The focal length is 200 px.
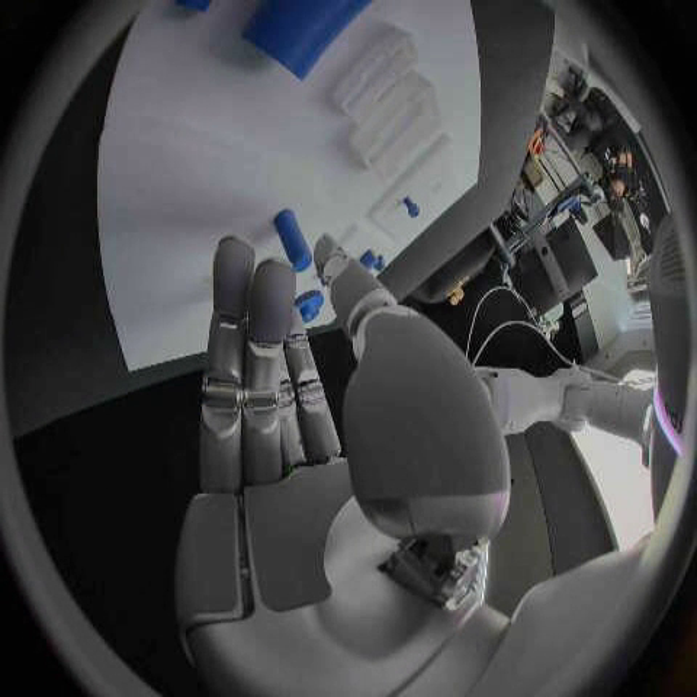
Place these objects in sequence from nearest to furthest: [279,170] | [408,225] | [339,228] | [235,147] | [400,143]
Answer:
[235,147] < [279,170] < [400,143] < [339,228] < [408,225]

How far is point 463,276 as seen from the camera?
1247 mm

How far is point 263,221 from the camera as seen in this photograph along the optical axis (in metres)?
0.132

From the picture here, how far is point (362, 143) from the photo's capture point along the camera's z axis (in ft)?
0.380

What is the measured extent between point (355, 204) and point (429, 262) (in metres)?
0.407

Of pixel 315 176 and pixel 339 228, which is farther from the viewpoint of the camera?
pixel 339 228

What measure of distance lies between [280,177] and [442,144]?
0.164 meters

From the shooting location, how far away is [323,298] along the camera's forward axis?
11.60 inches

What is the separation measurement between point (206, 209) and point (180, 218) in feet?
0.057

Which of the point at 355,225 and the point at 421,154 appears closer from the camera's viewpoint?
the point at 421,154

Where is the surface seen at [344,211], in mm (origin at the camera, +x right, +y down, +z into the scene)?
(2, -107, 174)

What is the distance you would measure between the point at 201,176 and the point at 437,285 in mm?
1516

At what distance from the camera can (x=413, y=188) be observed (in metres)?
0.183

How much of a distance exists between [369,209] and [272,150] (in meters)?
0.123

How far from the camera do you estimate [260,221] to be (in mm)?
130

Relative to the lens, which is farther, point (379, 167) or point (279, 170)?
point (379, 167)

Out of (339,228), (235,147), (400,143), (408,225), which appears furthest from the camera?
(408,225)

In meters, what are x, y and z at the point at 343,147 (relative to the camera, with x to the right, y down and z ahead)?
(0.001, -0.116, 0.113)

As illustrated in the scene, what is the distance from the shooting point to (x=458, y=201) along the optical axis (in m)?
0.273

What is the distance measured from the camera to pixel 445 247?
1.509 feet

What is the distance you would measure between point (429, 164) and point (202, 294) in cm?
24.6

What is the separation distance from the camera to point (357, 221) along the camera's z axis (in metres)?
0.198

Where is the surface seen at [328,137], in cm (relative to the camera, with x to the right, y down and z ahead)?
(-0.9, -11.2, 10.1)
